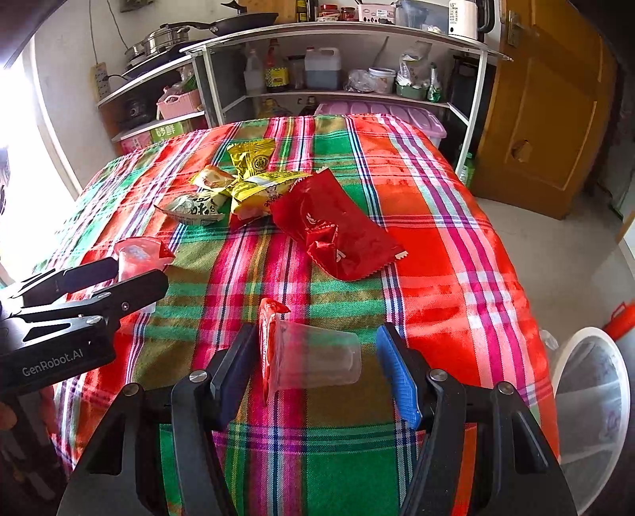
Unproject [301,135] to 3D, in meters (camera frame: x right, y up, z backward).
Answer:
(-0.018, 0.166, -0.276)

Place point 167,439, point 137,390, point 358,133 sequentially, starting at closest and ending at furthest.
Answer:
point 137,390 → point 167,439 → point 358,133

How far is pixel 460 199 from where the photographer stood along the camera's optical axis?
0.615 ft

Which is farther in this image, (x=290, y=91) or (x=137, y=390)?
(x=290, y=91)

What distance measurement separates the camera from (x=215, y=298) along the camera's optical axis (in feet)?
0.460

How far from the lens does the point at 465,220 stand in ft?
0.556

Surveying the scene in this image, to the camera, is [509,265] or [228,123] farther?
[228,123]

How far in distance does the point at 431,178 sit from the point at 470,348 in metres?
0.163

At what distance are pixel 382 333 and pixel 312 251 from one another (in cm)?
5.7

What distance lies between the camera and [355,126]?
27.5cm

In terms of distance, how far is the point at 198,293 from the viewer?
0.143 metres

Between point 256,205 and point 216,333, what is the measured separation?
0.266 ft

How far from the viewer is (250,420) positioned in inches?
3.90

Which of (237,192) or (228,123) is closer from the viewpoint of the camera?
(237,192)

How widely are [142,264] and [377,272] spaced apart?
148mm

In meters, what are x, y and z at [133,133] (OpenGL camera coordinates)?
(-0.920, 0.674, -0.839)

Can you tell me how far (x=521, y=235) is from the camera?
836 millimetres

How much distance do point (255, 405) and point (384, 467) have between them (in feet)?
0.227

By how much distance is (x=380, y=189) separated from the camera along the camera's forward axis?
0.195 m

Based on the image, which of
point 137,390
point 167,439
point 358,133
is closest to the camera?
point 137,390

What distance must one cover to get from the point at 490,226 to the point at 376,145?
0.150 m

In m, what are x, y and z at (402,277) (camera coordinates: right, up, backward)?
(0.052, -0.006, -0.140)

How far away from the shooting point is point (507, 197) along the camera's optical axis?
0.922 meters
